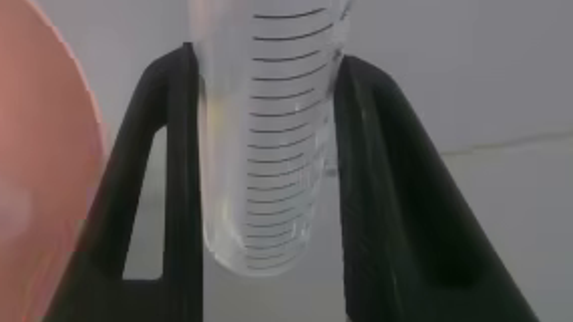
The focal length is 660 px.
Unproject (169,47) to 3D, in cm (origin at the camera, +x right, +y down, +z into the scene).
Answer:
(-6.5, -6.3, 35.1)

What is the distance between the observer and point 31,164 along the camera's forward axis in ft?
0.91

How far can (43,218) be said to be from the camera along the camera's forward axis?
27.5 cm

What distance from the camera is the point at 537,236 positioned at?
47.0cm

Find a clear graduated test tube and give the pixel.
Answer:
(274, 39)

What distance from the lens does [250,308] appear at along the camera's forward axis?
571mm

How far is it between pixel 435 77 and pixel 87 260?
30.5cm

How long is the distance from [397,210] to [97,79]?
1.015 feet

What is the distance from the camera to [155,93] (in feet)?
0.37

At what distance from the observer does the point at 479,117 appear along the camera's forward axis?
0.39 metres

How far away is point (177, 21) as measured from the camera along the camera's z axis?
33.7 centimetres

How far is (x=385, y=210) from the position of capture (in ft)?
0.30

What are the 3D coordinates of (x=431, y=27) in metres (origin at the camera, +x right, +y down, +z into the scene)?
(0.072, -0.068, 0.338)
